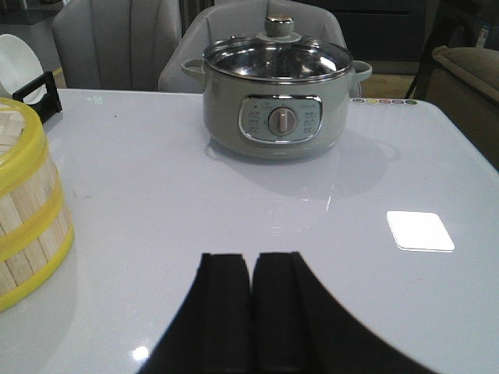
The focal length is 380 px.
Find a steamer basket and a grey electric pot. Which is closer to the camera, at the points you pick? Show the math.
Steamer basket: at (35, 217), depth ≈ 38.1 cm
Grey electric pot: at (276, 86), depth ≈ 52.9 cm
Comparison: 38.1 < 52.9
Closer: steamer basket
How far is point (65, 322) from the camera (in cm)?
36.8
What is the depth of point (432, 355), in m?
0.347
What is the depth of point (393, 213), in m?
0.514
